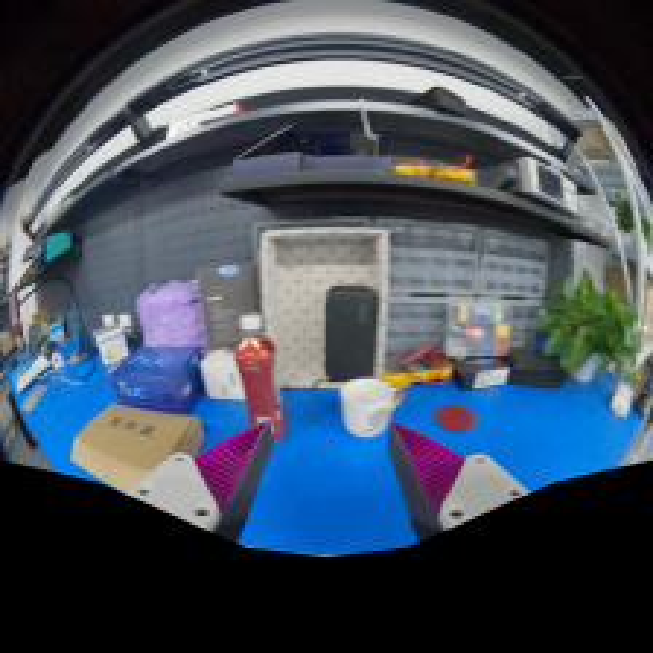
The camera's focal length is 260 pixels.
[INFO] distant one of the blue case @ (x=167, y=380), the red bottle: blue case
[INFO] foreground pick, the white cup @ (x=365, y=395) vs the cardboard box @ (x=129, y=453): cardboard box
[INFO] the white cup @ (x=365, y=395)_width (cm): 8.2
